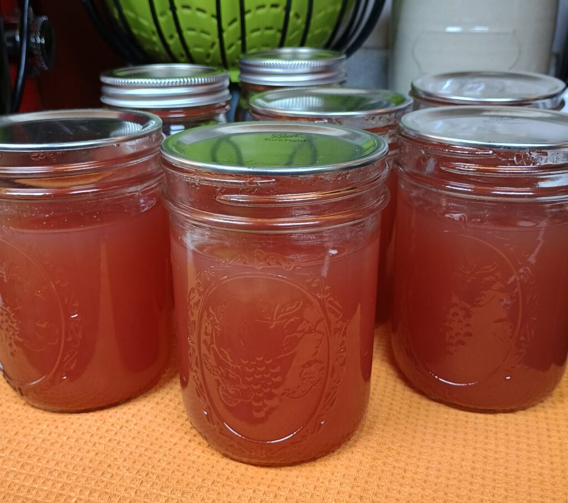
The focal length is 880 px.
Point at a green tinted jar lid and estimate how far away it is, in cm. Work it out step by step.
Pixel: (274, 148)
Endpoints: (162, 148), (386, 148)
Span in pixels = 386 - 162 = 224 px
Real span: about 6.8 cm
Distance from the camera = focal length * real span / span in pixels = 880 * 6.8 / 224 = 26.7 cm
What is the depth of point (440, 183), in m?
0.281
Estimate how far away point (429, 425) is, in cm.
29.2
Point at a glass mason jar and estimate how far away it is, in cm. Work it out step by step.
Pixel: (275, 283)
Endpoints: (275, 122), (275, 462)
Span in pixels = 462 - 122 = 340 px
Real span: about 10.2 cm
Distance from the camera = focal length * real span / span in pixels = 880 * 10.2 / 340 = 26.4 cm
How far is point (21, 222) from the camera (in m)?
0.276
